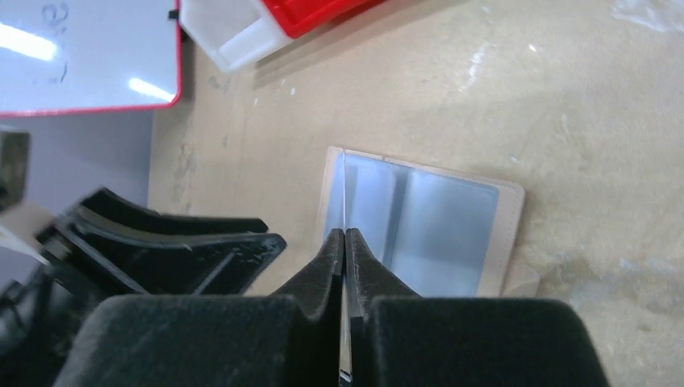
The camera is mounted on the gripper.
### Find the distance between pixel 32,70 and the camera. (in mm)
510 mm

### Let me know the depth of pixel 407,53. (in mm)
241 mm

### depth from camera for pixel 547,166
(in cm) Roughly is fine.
18 cm

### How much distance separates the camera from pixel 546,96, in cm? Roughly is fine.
18 cm

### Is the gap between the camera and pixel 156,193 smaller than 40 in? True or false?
true

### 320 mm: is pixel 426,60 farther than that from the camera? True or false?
false

